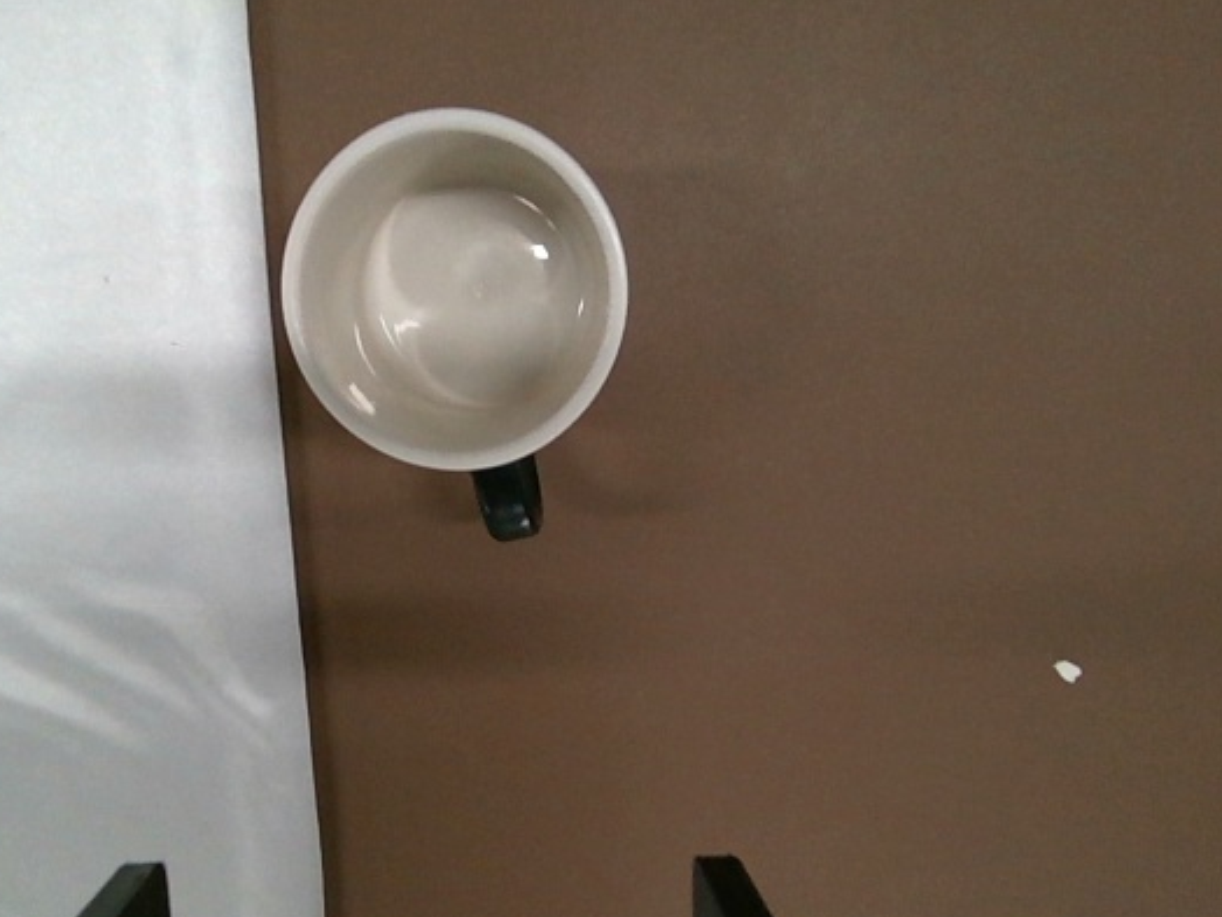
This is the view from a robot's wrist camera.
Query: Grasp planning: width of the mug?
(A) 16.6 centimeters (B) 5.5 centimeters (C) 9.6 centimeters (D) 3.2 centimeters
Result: (C) 9.6 centimeters
